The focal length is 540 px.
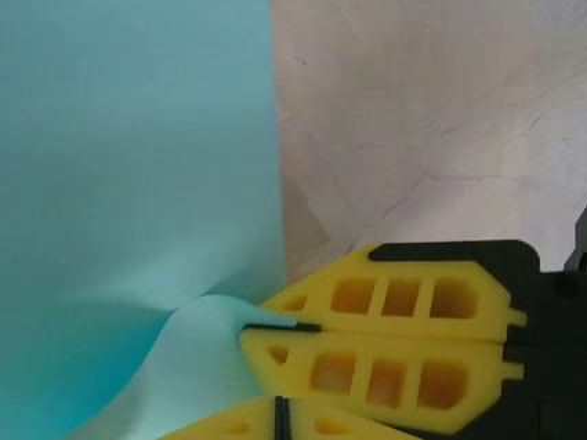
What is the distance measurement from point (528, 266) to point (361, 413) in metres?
0.049

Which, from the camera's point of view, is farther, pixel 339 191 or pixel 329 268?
pixel 339 191

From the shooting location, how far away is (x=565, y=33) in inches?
10.37

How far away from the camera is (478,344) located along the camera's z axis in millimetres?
111

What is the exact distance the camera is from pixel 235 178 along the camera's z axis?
0.130m

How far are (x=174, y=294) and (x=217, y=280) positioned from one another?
0.012 meters

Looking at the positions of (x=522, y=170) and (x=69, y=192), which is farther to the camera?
(x=522, y=170)

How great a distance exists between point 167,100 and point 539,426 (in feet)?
0.312

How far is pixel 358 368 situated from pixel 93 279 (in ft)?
0.192

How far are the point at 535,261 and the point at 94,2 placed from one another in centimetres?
10.5

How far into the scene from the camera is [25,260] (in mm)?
98

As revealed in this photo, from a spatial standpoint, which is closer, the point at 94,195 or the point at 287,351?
the point at 94,195

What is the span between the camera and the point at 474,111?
0.212 metres

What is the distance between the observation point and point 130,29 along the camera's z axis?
0.340 ft

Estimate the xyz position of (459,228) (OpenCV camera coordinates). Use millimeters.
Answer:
(67, 3, 222)

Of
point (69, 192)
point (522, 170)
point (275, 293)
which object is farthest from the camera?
point (522, 170)

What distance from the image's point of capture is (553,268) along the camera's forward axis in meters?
0.321

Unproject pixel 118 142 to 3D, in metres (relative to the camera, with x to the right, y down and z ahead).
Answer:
(-0.035, -0.015, 0.106)

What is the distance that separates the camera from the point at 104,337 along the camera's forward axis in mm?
113

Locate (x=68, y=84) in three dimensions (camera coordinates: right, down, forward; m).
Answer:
(-0.041, -0.025, 0.097)

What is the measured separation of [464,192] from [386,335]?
4.60 inches

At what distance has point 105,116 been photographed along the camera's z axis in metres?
0.103

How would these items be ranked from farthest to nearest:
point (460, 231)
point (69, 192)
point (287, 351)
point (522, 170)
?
1. point (522, 170)
2. point (460, 231)
3. point (287, 351)
4. point (69, 192)
